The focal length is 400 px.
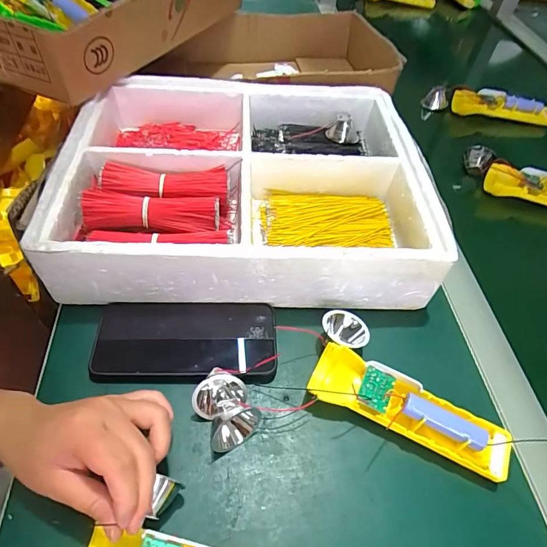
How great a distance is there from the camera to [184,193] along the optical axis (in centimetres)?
42.1

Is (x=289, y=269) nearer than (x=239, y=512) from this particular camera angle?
No

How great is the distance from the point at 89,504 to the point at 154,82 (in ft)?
1.584

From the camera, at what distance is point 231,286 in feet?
1.226

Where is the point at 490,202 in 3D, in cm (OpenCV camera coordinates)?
(30.1, -9.6, 57.3)

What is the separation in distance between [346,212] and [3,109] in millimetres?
435

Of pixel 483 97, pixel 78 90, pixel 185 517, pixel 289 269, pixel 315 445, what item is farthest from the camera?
pixel 483 97

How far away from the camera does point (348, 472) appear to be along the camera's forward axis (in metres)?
0.309

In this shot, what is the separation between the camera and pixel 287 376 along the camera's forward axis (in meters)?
0.363

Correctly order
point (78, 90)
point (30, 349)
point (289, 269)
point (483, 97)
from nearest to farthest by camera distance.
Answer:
point (289, 269)
point (78, 90)
point (30, 349)
point (483, 97)

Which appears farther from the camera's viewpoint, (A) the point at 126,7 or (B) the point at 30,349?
(B) the point at 30,349

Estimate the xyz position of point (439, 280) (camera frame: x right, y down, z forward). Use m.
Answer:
(0.154, 0.008, 0.377)

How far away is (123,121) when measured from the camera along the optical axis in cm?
54.2

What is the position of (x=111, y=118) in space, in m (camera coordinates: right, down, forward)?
(-0.205, -0.194, 0.515)

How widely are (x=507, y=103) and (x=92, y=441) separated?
2.484ft

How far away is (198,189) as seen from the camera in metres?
0.426

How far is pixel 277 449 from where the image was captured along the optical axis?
0.313m

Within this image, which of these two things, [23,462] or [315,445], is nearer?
[23,462]

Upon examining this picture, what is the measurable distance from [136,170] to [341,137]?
26.5 centimetres

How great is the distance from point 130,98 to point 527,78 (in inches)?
42.95

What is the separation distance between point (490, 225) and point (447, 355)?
29.4cm

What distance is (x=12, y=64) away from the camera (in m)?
0.451

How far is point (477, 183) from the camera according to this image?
589mm
